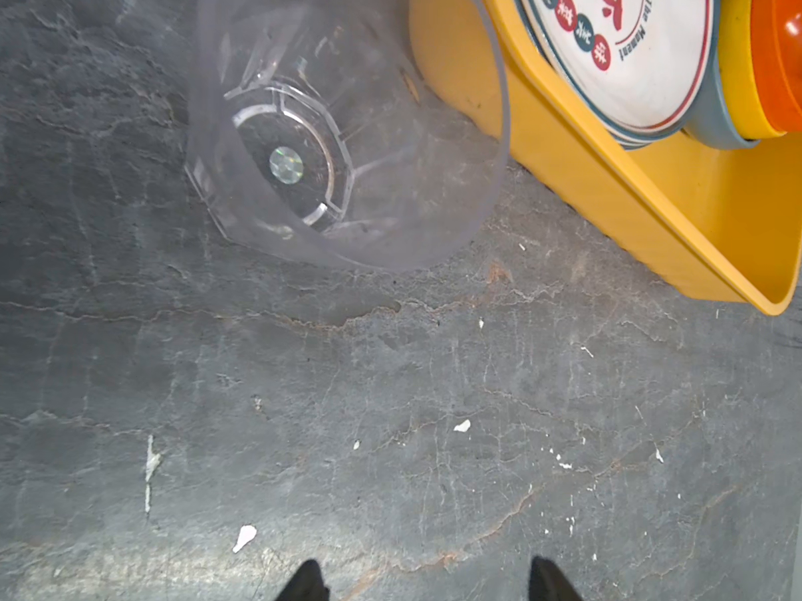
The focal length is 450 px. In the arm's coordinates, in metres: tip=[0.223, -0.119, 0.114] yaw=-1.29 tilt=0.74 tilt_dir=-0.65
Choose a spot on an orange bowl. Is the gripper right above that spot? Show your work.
Orange bowl: at (795, 16)
Going straight down, the gripper lands at: (265, 446)
Gap right in the image ≈ 0.354 m
Gap up in the image ≈ 0.246 m
Image right, in the arm's axes = (cos(yaw), sin(yaw)) = (cos(-1.29), sin(-1.29)) = (0.277, -0.961)
Image up, in the arm's axes = (-sin(yaw), cos(yaw)) = (0.961, 0.277)
Move = gap right · image right + gap up · image up = 0.354 · (0.277, -0.961) + 0.246 · (0.961, 0.277) = (0.334, -0.272) m
Goal = tip + move = (0.223, -0.119) + (0.334, -0.272) = (0.557, -0.391) m
Length of the move = √(0.334² + (-0.272)²) = 0.431 m
Lined up (within 0.02 m)? 0.431 ≥ 0.02, so no
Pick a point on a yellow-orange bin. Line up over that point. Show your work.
Yellow-orange bin: at (707, 213)
Going straight down, the gripper lands at: (265, 446)
Gap right in the image ≈ 0.376 m
Gap up in the image ≈ 0.127 m
Image right, in the arm's axes = (cos(yaw), sin(yaw)) = (cos(-1.29), sin(-1.29)) = (0.277, -0.961)
Image up, in the arm's axes = (-sin(yaw), cos(yaw)) = (0.961, 0.277)
Move = gap right · image right + gap up · image up = 0.376 · (0.277, -0.961) + 0.127 · (0.961, 0.277) = (0.226, -0.326) m
Goal = tip + move = (0.223, -0.119) + (0.226, -0.326) = (0.449, -0.445) m
Length of the move = √(0.226² + (-0.326)²) = 0.397 m
Already lined up (within 0.02 m)? 0.397 ≥ 0.02, so no
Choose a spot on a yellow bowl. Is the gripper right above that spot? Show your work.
Yellow bowl: at (751, 121)
Going straight down, the gripper lands at: (265, 446)
Gap right in the image ≈ 0.317 m
Gap up in the image ≈ 0.172 m
Image right, in the arm's axes = (cos(yaw), sin(yaw)) = (cos(-1.29), sin(-1.29)) = (0.277, -0.961)
Image up, in the arm's axes = (-sin(yaw), cos(yaw)) = (0.961, 0.277)
Move = gap right · image right + gap up · image up = 0.317 · (0.277, -0.961) + 0.172 · (0.961, 0.277) = (0.253, -0.257) m
Goal = tip + move = (0.223, -0.119) + (0.253, -0.257) = (0.476, -0.376) m
Length of the move = √(0.253² + (-0.257)²) = 0.361 m
Lined up (within 0.02 m)? 0.361 ≥ 0.02, so no
